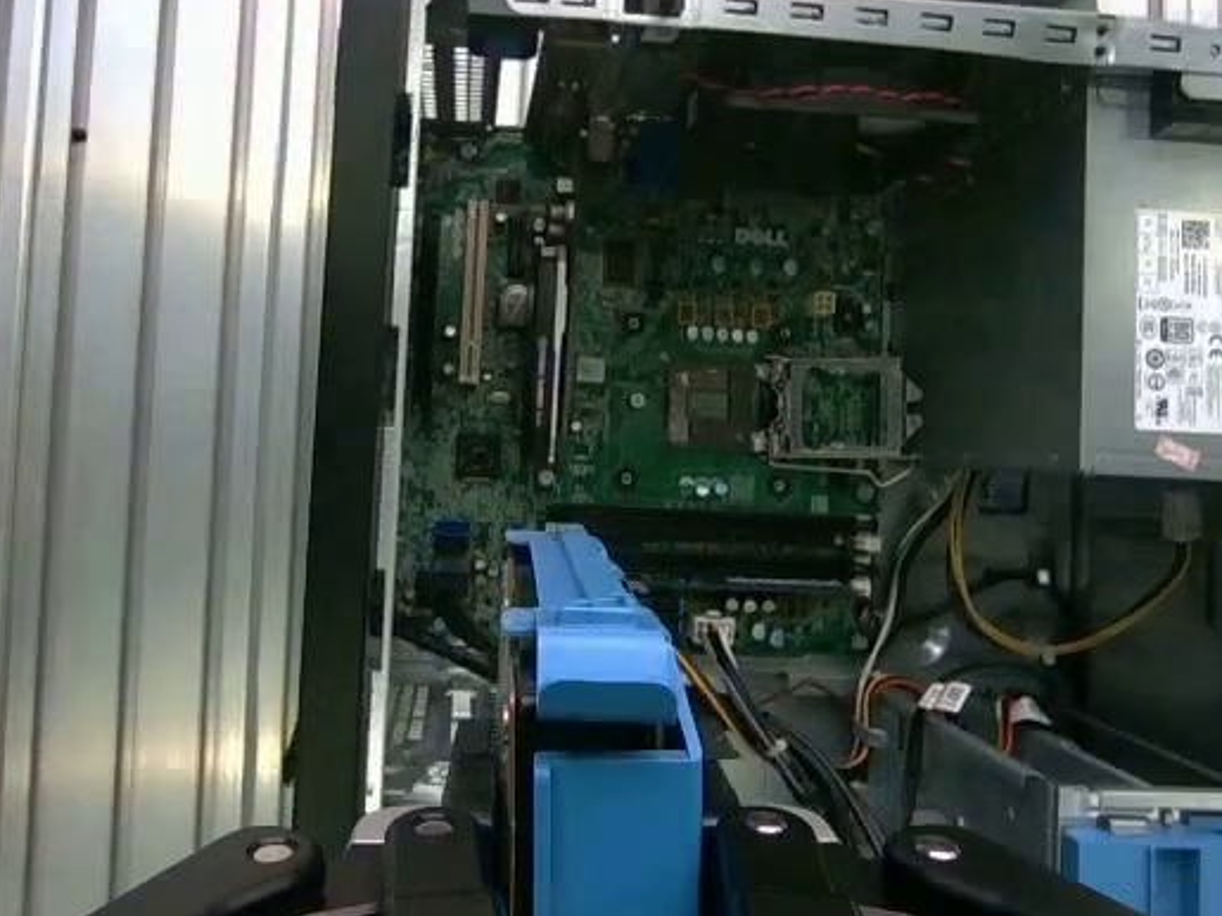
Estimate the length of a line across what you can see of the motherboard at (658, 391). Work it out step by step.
Real size: about 19.6 cm
Endpoints: (643, 592), (675, 188)
Apparent size = sqrt((675 - 643)^2 + (592 - 188)^2) = 405 px
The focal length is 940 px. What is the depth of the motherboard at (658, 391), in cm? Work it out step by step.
Distance = focal length * real size / apparent size = 940 * 19.6 / 405 = 45.5 cm
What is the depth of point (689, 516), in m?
0.446
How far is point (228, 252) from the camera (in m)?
0.465
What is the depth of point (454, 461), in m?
0.447
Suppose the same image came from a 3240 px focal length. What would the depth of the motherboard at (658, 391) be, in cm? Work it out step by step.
Distance = focal length * real size / apparent size = 3240 * 19.6 / 405 = 156.8 cm
